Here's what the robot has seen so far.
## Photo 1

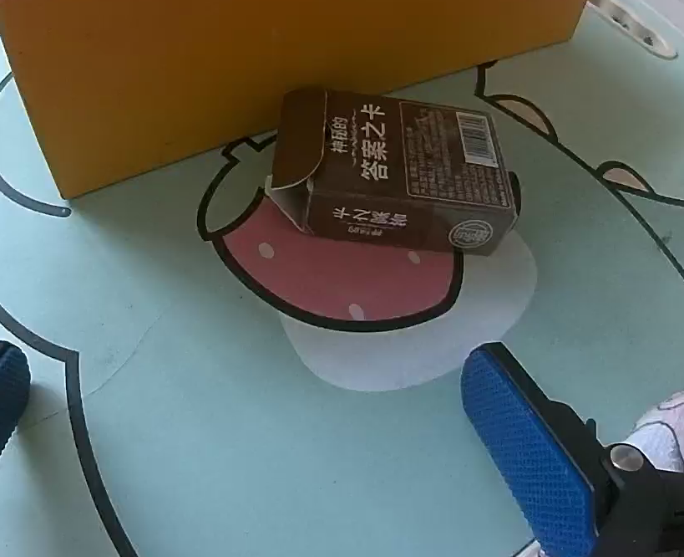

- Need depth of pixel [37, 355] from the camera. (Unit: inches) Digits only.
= 4.2
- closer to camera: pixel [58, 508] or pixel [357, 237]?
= pixel [58, 508]
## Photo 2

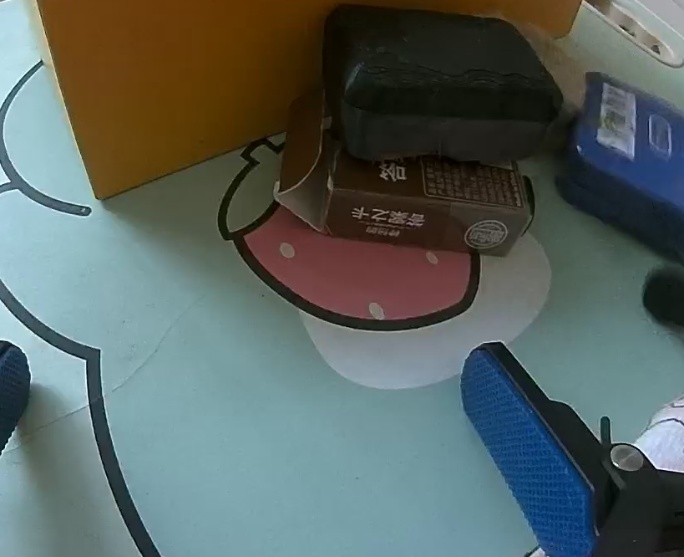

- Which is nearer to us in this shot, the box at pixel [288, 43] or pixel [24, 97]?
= box at pixel [288, 43]
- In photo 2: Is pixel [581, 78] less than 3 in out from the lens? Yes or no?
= No.
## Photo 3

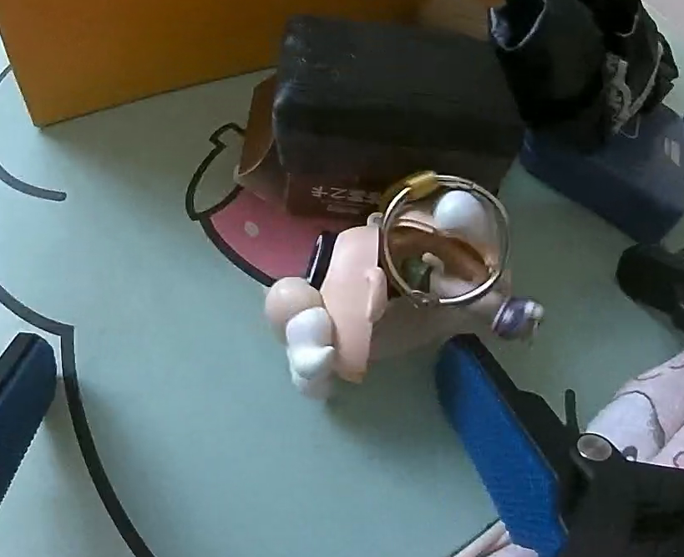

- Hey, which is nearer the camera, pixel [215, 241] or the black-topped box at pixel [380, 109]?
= black-topped box at pixel [380, 109]
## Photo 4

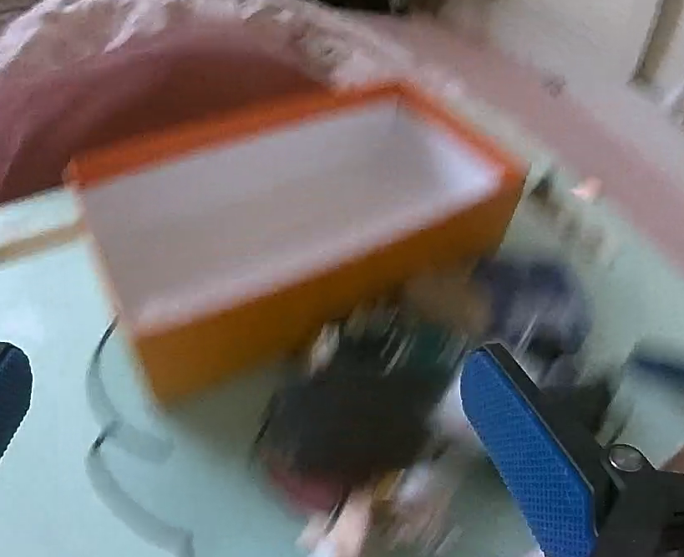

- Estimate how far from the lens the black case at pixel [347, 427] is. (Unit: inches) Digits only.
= 7.5
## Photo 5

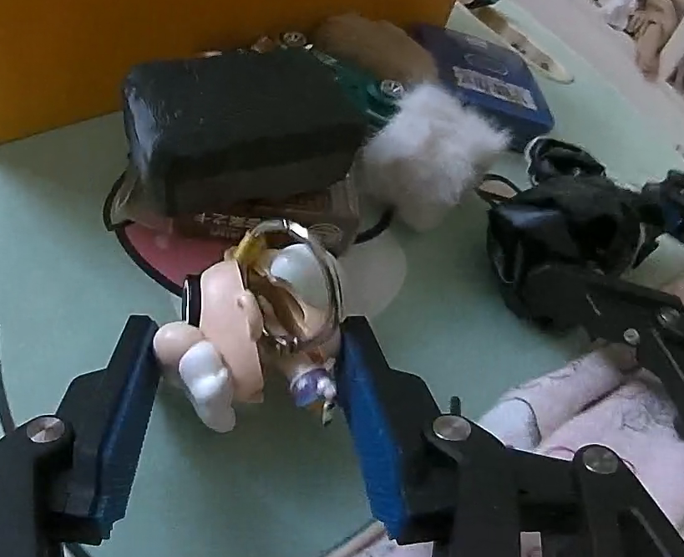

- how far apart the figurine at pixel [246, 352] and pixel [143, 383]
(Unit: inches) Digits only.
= 0.9
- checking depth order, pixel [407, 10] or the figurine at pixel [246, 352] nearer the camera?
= figurine at pixel [246, 352]
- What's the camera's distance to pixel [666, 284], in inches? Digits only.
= 8.4
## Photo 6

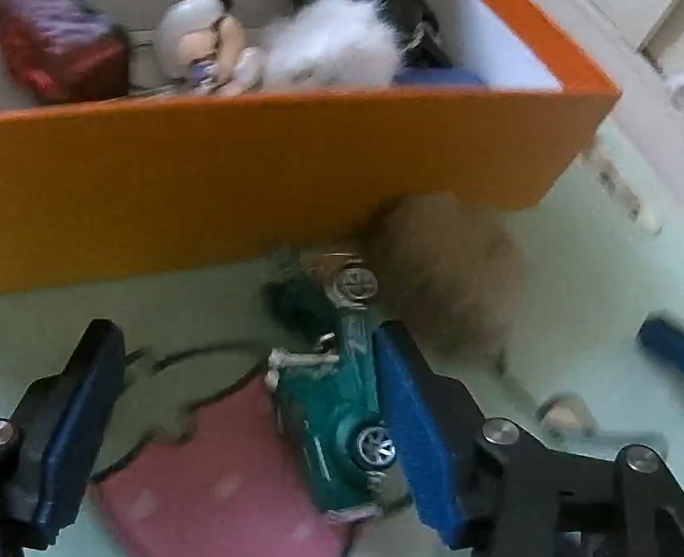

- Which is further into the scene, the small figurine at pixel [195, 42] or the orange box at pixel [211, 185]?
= small figurine
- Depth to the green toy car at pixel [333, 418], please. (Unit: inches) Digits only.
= 4.8
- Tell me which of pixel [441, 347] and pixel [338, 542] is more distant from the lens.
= pixel [441, 347]
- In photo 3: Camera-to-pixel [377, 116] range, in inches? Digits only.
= 4.2
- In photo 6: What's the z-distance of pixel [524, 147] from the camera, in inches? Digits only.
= 6.4
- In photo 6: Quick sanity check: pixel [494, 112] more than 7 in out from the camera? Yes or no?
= No.
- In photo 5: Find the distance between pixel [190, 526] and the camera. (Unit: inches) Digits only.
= 4.2
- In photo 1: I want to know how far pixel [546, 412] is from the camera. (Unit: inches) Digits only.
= 3.5
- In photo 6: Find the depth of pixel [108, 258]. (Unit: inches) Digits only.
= 5.0
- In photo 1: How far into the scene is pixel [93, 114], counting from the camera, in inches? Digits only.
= 4.4
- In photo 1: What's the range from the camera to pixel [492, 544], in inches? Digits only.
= 4.1
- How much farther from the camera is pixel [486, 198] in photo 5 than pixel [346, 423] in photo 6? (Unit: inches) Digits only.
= 3.0
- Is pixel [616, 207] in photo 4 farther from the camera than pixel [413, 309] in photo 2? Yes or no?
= Yes.
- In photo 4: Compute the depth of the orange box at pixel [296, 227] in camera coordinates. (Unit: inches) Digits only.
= 12.5
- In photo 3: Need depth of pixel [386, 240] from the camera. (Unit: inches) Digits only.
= 4.1
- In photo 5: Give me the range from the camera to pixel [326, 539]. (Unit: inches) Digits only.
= 4.6
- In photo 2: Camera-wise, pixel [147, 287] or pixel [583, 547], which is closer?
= pixel [583, 547]
